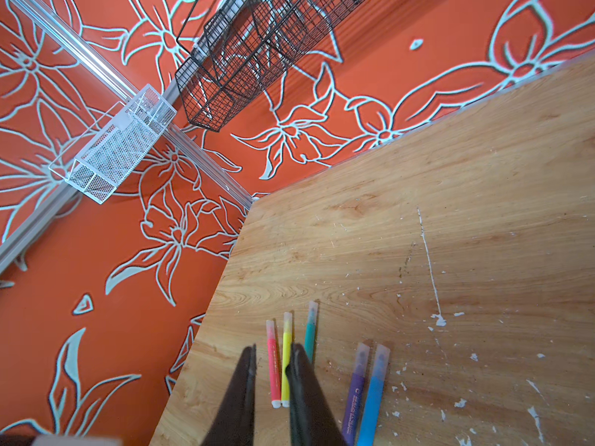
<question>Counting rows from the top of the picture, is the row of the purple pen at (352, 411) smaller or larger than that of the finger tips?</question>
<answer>The row number is larger for the purple pen at (352, 411).</answer>
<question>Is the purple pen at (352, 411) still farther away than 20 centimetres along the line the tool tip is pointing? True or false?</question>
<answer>False</answer>
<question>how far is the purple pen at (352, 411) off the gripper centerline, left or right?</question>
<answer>Should be 9.6 centimetres to the right.</answer>
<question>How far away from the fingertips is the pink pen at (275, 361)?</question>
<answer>Something like 1.4 centimetres.</answer>
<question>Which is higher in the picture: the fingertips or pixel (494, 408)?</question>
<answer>The fingertips are higher in the picture.</answer>
